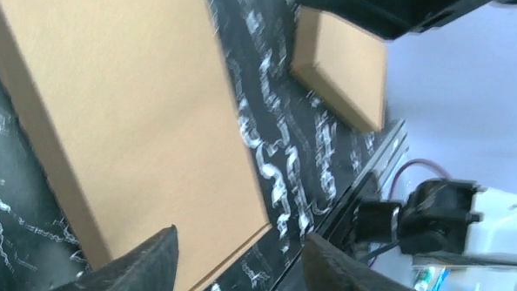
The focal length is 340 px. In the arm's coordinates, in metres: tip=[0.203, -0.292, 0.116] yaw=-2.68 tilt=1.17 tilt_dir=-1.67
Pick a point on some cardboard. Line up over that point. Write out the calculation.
Cardboard: at (112, 73)
Going straight down, the gripper lands at: (144, 231)
Error right in the picture: about -0.023 m
Error up in the picture: about 0.083 m
Picture right, in the arm's axes = (cos(yaw), sin(yaw)) = (cos(-2.68), sin(-2.68)) = (-0.895, -0.445)
Picture up, in the arm's axes = (-sin(yaw), cos(yaw)) = (0.445, -0.895)
Move = error right * picture right + error up * picture up = -0.023 * (-0.895, -0.445) + 0.083 * (0.445, -0.895) = (0.058, -0.064) m
Goal = tip + move = (0.203, -0.292) + (0.058, -0.064) = (0.261, -0.356) m
Distance to move = sqrt(0.058^2 + (-0.064)^2) = 0.086 m
Lined up to begin with (within 0.02 m)? 0.086 >= 0.02, so no
